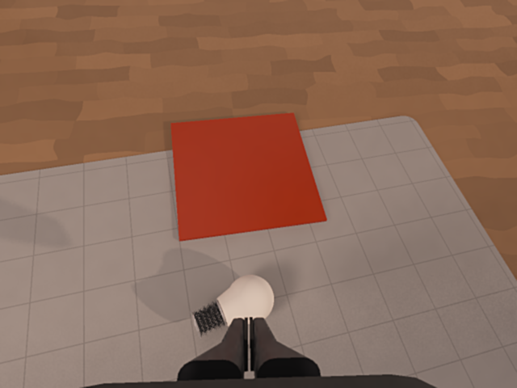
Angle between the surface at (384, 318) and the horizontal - 0 deg
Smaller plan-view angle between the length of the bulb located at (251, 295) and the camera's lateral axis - 26 deg
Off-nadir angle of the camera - 31 deg
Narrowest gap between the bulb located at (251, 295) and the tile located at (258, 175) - 3.7 cm
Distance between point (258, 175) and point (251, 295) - 10.3 cm
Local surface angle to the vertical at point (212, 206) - 90 deg
